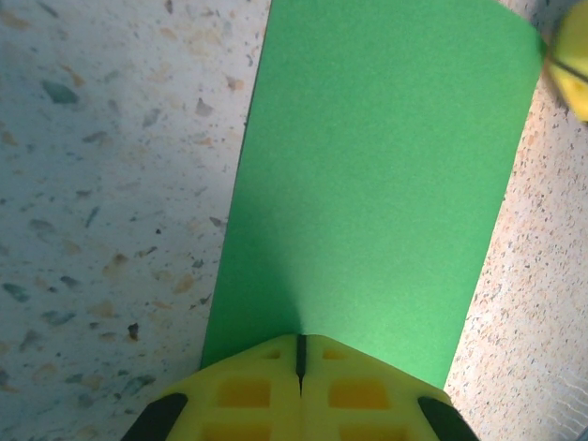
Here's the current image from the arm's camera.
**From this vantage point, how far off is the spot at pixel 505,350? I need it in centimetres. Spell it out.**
eighteen centimetres

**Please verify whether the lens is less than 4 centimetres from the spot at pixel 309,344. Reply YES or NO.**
NO

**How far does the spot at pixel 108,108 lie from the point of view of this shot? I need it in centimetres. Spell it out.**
six centimetres

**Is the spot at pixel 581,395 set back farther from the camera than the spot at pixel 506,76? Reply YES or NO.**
YES

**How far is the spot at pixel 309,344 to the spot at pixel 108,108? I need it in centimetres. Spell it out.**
six centimetres

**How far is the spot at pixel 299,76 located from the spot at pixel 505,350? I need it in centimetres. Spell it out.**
eighteen centimetres

